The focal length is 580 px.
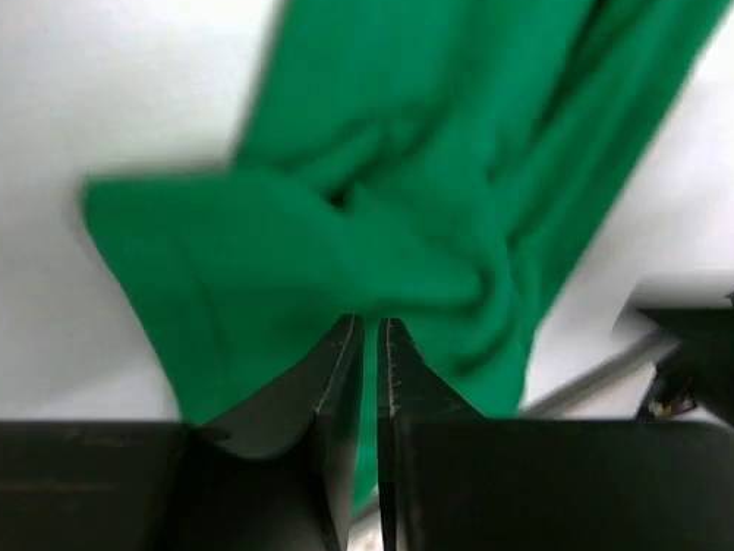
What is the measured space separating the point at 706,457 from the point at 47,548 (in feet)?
0.121

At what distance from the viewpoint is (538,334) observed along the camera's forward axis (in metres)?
0.309

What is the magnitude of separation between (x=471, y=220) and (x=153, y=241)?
0.383 ft

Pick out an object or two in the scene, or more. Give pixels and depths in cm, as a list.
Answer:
- green cloth (446, 129): 19.4 cm

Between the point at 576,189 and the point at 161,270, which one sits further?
the point at 576,189

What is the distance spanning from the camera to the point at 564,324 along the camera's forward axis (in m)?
0.319

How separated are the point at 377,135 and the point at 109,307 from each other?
0.094m

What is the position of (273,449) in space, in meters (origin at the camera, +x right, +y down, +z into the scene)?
(-0.011, 0.020, 0.068)

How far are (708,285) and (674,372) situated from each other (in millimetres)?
106

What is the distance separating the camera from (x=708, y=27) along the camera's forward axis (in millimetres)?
234

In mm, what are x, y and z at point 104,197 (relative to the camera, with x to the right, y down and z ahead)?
(-65, -19, 144)

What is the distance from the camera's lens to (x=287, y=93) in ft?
0.509

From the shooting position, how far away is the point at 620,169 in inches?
10.24

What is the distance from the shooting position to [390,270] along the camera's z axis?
0.210 m

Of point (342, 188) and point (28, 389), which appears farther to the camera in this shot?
point (342, 188)

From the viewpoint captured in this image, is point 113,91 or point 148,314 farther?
point 148,314

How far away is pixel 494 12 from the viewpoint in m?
0.181

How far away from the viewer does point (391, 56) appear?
170 millimetres
